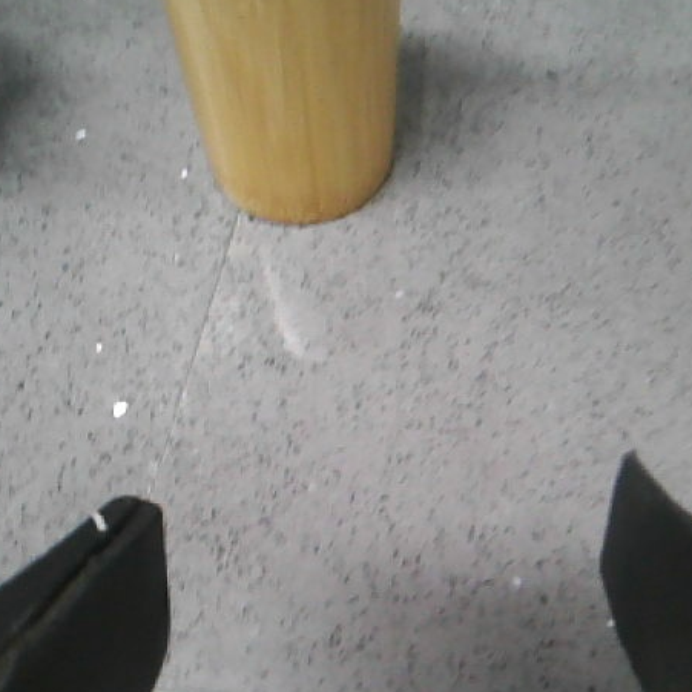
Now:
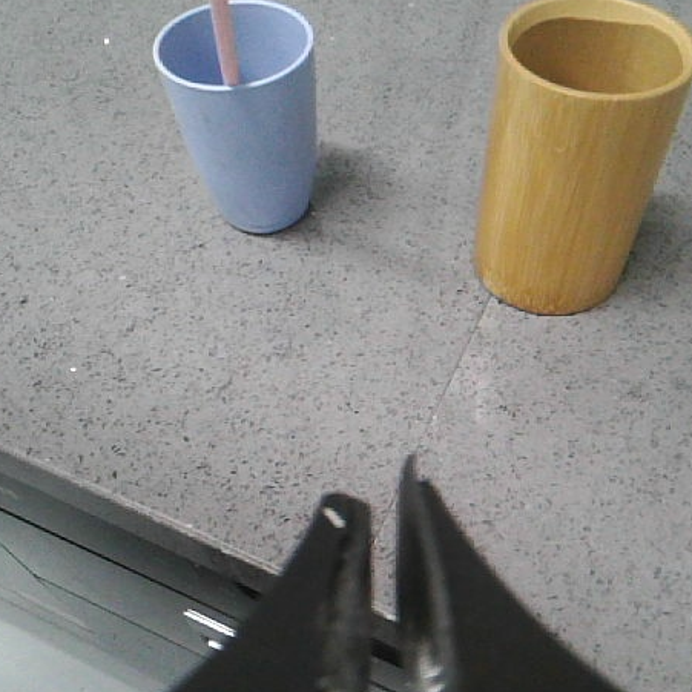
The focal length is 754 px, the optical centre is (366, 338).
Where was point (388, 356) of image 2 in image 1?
[115, 324]
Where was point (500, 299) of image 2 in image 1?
[251, 215]
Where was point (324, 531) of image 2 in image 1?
on the gripper
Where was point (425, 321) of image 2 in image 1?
[158, 264]
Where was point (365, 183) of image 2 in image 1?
[56, 83]
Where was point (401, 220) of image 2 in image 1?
[110, 128]
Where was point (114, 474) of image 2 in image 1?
out of view
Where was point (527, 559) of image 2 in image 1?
[317, 556]
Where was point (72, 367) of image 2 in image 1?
out of view
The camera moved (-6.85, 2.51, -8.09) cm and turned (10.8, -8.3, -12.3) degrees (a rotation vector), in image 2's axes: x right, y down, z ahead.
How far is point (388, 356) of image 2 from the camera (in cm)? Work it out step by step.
Match in image 1: (115, 324)
Lens distortion: small
With the camera's turn undone = (115, 324) rotated by (-10.8, 8.3, 12.3) degrees = (223, 424)
Disparity in x = 223 - 388 = -165 px
Pixels from centre = 223 - 366 = -143 px
Depth = (focal length * move right - pixels from centre * move ahead) / disparity = (754 * (-6.85) - (-143) * (-8.09)) / (-165) = (-5164.9 - 1156.87) / (-165) = -6321.77 / (-165) = 38.3 cm
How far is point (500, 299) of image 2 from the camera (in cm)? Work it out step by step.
Match in image 1: (251, 215)
Lens distortion: small
With the camera's turn undone = (251, 215) rotated by (-10.8, 8.3, 12.3) degrees = (374, 348)
Disparity in x = 374 - 500 = -126 px
Pixels from centre = 374 - 366 = 8 px
Depth = (focal length * move right - pixels from centre * move ahead) / disparity = (754 * (-6.85) - 8 * (-8.09)) / (-126) = (-5164.9 - (-64.72)) / (-126) = -5100.18 / (-126) = 40.5 cm
